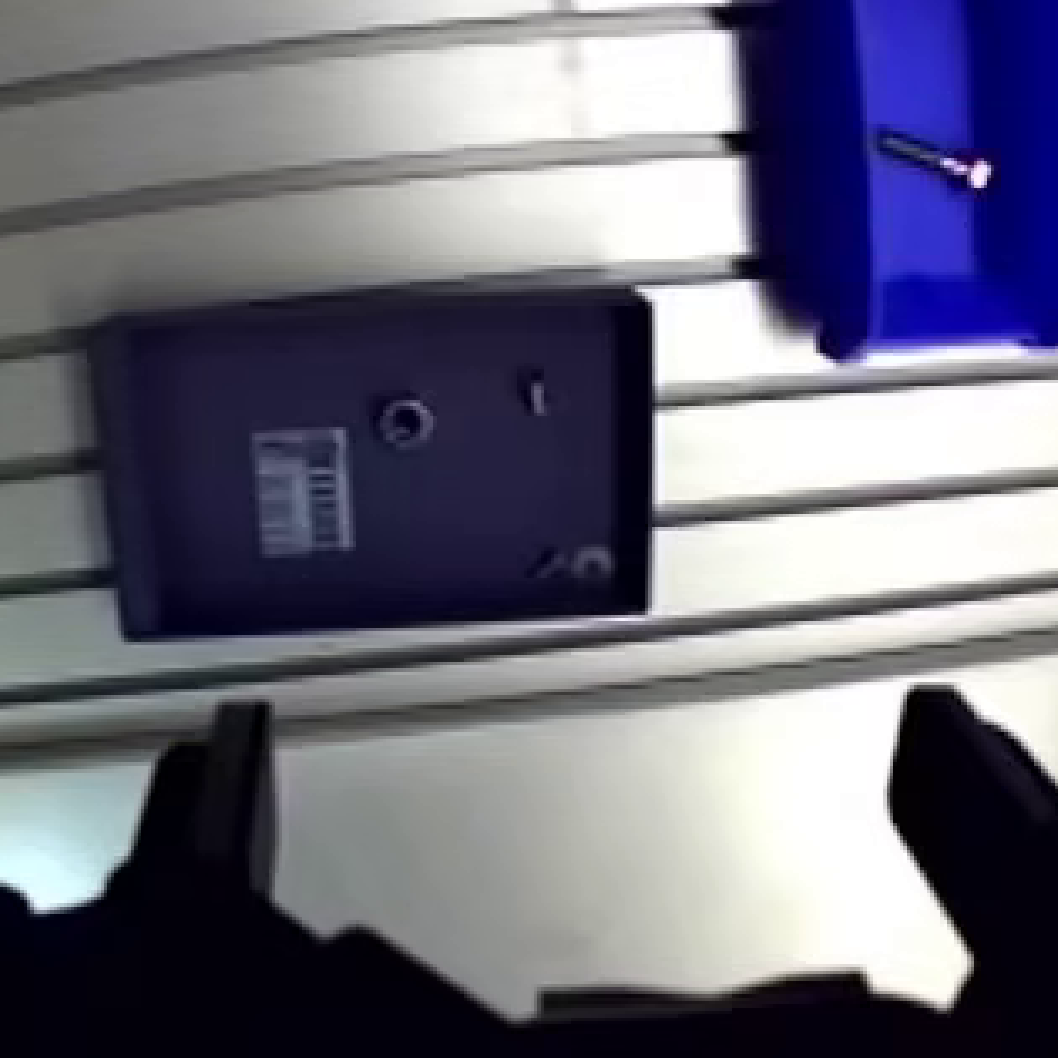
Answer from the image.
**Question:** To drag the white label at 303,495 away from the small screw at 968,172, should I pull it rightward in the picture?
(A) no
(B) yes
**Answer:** (A)

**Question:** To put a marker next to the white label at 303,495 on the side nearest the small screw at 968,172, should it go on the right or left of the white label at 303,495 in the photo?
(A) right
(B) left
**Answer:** (A)

